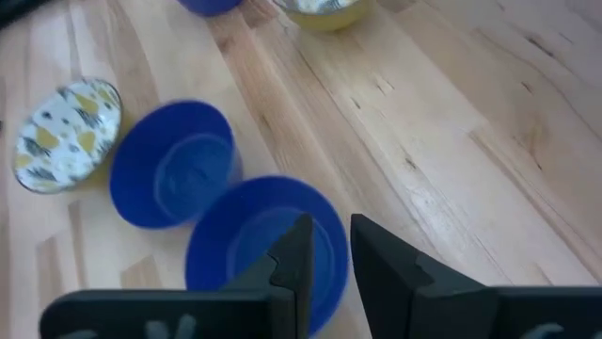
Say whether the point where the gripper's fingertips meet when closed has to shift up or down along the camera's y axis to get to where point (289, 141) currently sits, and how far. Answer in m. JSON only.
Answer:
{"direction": "up", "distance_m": 0.046}

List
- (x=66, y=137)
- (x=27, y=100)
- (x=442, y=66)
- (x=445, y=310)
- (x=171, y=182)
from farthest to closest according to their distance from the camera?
(x=27, y=100) > (x=66, y=137) > (x=171, y=182) > (x=442, y=66) > (x=445, y=310)

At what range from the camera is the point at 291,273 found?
65 mm

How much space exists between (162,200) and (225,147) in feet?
0.259

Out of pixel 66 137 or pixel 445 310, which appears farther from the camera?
pixel 66 137

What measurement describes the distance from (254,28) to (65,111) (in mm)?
222

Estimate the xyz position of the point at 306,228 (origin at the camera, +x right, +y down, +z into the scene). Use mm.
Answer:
(1, 17, 92)

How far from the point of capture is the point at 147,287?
0.269 m

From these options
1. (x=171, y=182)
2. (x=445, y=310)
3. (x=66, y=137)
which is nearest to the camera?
(x=445, y=310)

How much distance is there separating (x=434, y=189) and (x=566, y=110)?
122 millimetres

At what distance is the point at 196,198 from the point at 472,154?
0.244 meters

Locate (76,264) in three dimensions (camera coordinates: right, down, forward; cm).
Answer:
(-22.0, 9.0, 29.4)

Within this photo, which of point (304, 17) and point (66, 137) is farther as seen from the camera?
point (66, 137)

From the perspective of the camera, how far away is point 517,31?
0.274m

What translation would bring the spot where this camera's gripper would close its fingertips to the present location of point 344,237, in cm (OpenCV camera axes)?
(1.9, 2.7, 10.2)

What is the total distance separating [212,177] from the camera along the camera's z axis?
0.292 meters

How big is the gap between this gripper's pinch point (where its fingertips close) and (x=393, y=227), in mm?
145

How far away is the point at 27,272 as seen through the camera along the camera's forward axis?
30.4 centimetres

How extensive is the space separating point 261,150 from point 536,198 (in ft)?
0.740

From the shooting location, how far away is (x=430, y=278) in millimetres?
62

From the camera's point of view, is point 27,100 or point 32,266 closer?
point 32,266

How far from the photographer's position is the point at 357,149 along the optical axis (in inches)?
10.62

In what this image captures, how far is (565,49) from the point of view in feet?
0.846

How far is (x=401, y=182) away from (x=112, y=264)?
27.3cm

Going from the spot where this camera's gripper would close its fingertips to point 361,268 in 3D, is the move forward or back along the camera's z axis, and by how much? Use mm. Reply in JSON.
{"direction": "back", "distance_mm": 19}

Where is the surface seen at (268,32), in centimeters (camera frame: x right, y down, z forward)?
(-3.9, -15.8, 34.7)

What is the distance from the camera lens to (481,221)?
0.740ft
